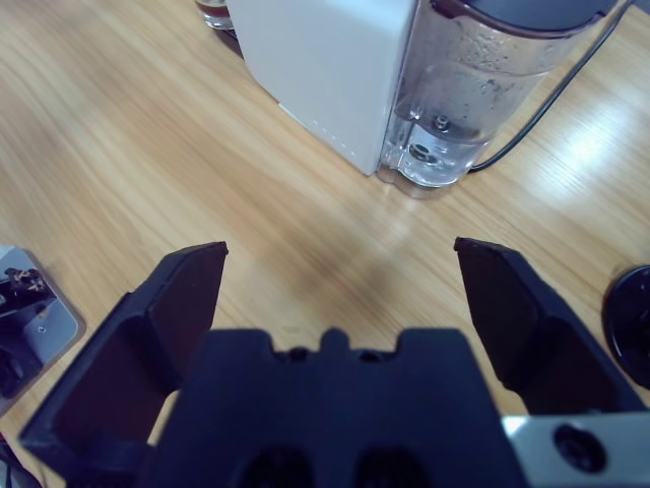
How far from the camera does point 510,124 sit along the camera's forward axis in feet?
0.996

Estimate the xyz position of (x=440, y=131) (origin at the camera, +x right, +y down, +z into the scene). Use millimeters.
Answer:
(71, -84, 199)

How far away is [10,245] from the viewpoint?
27.5 cm

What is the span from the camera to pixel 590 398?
0.063m

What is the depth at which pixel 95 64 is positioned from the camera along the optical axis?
327 mm

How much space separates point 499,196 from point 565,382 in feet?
0.829

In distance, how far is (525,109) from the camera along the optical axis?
12.13 inches

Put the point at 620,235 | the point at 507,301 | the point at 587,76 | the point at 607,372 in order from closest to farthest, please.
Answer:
1. the point at 607,372
2. the point at 507,301
3. the point at 620,235
4. the point at 587,76

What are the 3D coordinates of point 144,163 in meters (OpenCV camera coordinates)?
(-0.185, -0.094, 0.294)

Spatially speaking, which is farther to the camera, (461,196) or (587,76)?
(587,76)

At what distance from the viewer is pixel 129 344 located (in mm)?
70

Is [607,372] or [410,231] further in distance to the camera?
[410,231]

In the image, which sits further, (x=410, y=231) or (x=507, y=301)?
(x=410, y=231)

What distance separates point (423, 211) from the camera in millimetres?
281

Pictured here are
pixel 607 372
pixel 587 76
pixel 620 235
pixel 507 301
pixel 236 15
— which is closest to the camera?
pixel 607 372

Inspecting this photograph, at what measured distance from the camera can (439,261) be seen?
10.59 inches

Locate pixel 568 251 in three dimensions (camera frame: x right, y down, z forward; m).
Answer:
(0.212, -0.006, 0.271)

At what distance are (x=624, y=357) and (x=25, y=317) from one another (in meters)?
0.500

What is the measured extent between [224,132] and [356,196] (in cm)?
14.9

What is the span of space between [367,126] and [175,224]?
0.626 ft

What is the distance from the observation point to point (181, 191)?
0.286 m

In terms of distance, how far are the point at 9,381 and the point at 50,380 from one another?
28mm

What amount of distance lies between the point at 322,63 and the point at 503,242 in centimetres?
21.2
